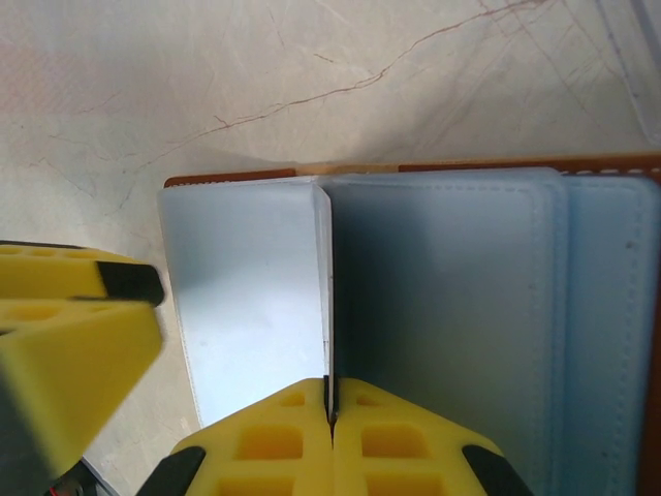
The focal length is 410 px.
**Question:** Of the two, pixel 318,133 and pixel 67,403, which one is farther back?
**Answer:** pixel 318,133

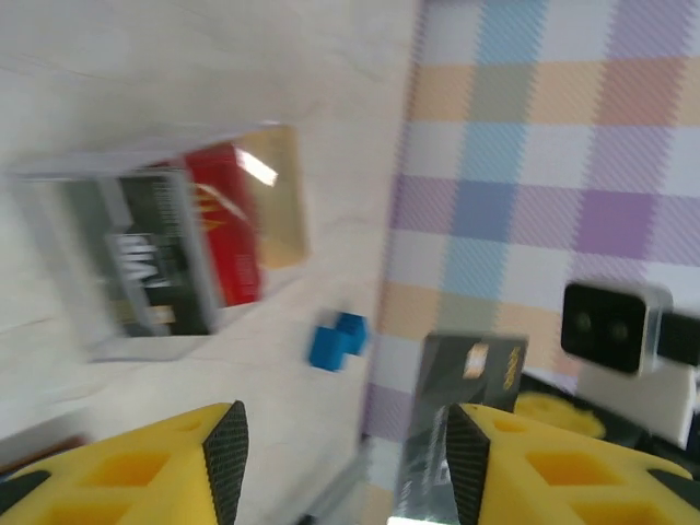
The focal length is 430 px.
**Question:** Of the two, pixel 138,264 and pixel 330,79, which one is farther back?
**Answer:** pixel 330,79

